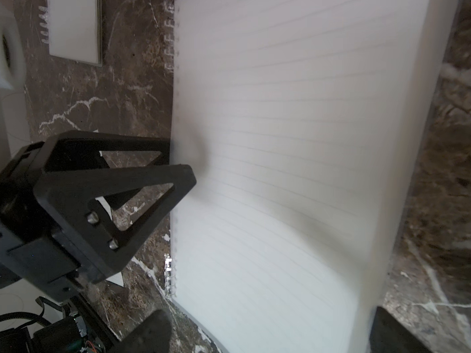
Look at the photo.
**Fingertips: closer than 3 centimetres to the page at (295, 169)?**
No

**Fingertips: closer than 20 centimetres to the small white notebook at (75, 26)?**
No

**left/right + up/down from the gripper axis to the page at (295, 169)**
1.7 centimetres to the right, 3.8 centimetres up

